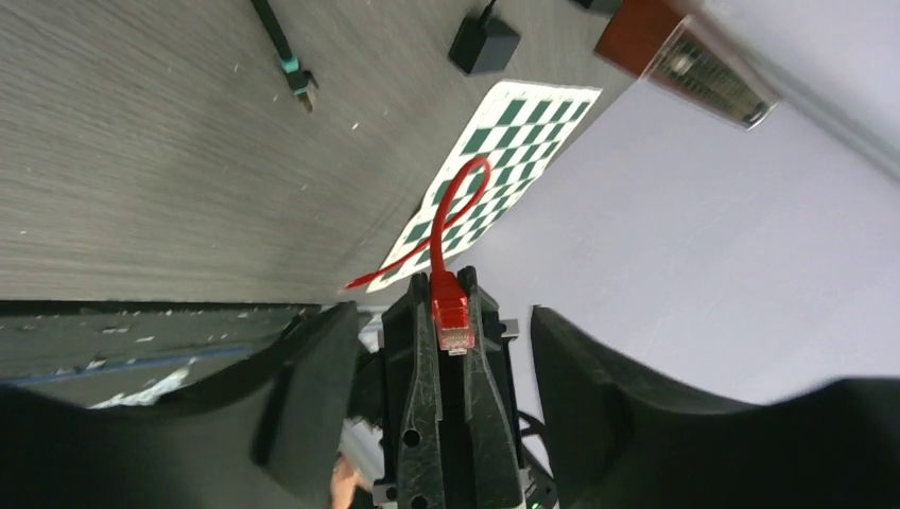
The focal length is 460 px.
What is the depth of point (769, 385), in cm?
73.7
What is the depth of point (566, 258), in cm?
83.5
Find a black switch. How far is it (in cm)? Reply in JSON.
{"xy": [485, 41], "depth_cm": 33.4}
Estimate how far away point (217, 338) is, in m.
0.434
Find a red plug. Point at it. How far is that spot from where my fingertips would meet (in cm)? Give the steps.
Where the fingertips would meet: pixel (440, 312), depth ~ 14.9 cm
Red plug: pixel (454, 328), depth ~ 17.1 cm
Ahead = object depth - fingertip depth = 17.1 - 14.9 = 2.2 cm
Right of the fingertips ~ 0.5 cm
Down from the fingertips ~ 0.9 cm
Total distance = sqrt(ahead**2 + right**2 + down**2) = sqrt(2.2**2 + 0.5**2 + 0.9**2) = 2.4 cm
